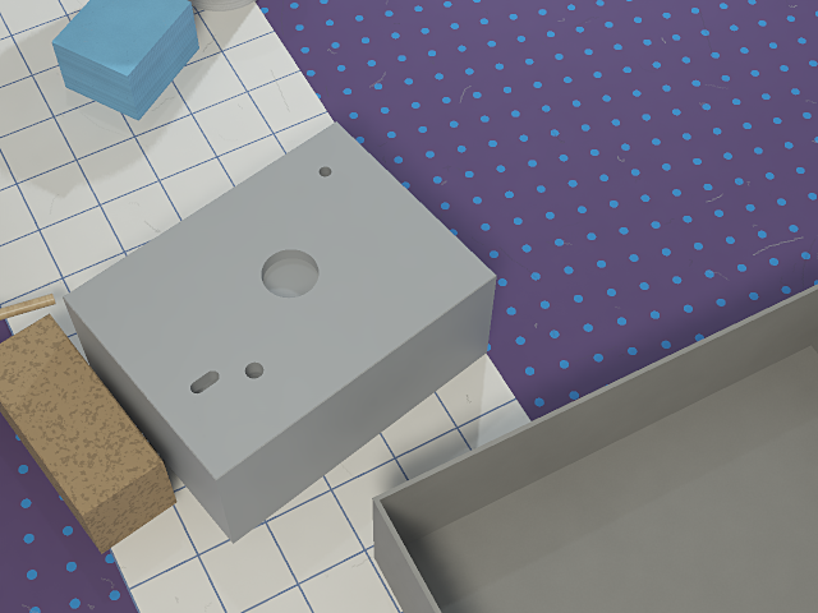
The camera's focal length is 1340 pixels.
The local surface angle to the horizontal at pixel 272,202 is 0°.
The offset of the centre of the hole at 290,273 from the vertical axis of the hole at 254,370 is 0.055m.
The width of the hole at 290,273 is 0.028m.
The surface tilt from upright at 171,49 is 0°.
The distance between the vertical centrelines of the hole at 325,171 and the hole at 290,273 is 0.063m.
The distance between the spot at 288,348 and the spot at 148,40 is 0.245m.
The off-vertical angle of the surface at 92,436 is 90°.
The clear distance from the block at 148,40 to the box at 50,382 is 0.163m.
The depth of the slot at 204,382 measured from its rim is 0.009m.
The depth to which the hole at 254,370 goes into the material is 0.009m.
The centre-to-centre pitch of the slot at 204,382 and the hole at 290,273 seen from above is 0.070m.
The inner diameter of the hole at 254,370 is 0.009m.
